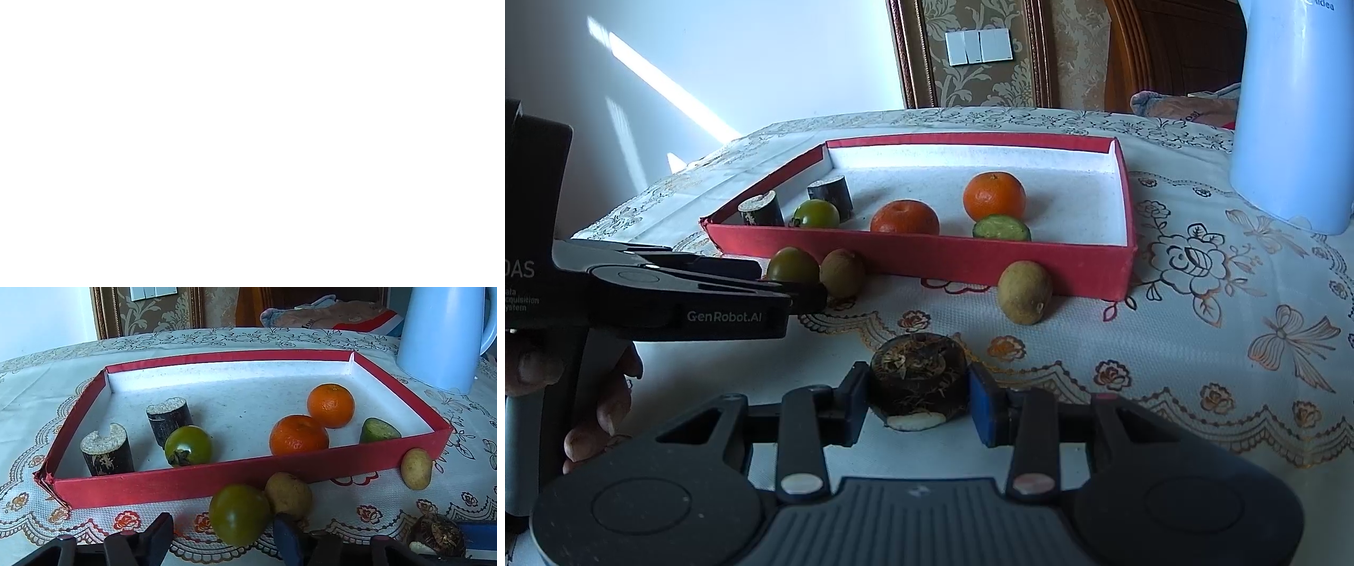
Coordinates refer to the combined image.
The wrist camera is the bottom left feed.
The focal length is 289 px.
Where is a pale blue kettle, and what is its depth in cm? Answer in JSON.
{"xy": [451, 321], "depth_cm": 28.7}
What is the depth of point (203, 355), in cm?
31.4
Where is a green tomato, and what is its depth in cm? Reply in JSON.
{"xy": [239, 513], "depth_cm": 14.1}
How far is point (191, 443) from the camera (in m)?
0.190
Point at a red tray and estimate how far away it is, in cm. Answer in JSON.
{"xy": [157, 488], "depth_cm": 17.1}
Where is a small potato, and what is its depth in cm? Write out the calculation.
Pixel: (288, 496)
Endpoints: (264, 487), (313, 504)
Apparent size = sqrt((313 - 264)**2 + (504 - 487)**2) = 52 px
Physical size ~ 3.1 cm
Depth = focal length * physical size / apparent size = 289 * 3.1 / 52 = 17.2 cm
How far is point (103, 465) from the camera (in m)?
0.179
